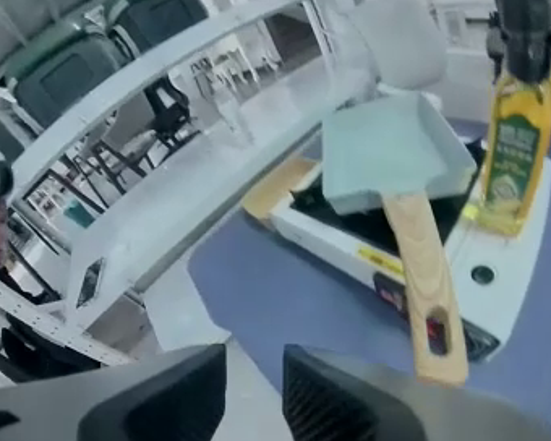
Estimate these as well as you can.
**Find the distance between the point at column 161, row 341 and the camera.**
38.5in

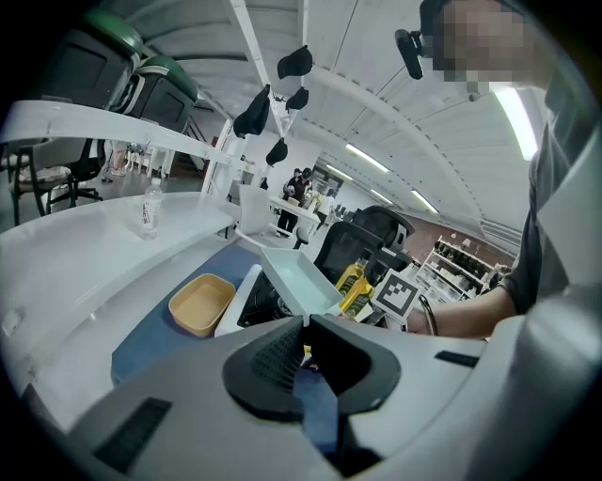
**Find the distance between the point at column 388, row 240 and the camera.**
21.8in

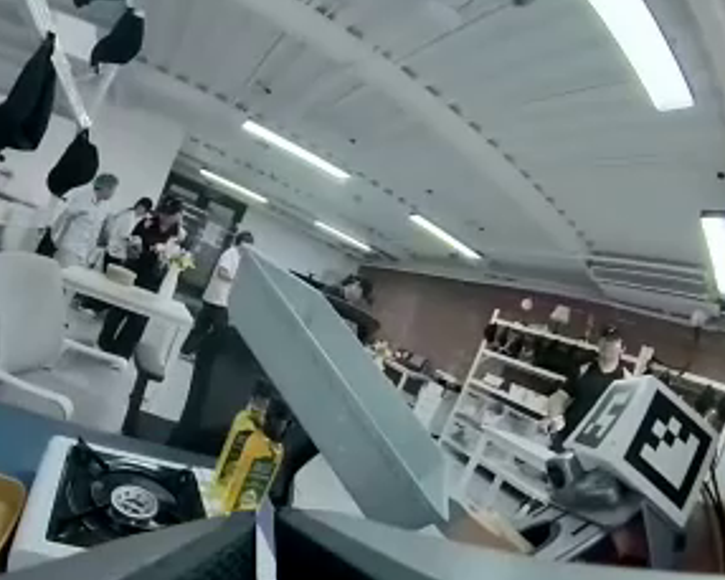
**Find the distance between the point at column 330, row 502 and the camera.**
85.9in

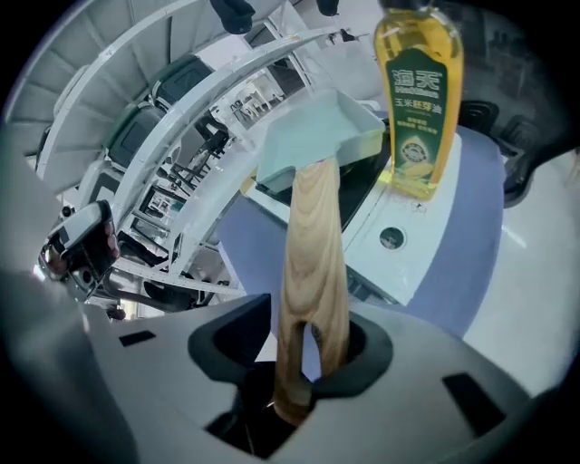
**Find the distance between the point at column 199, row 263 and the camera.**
59.9in

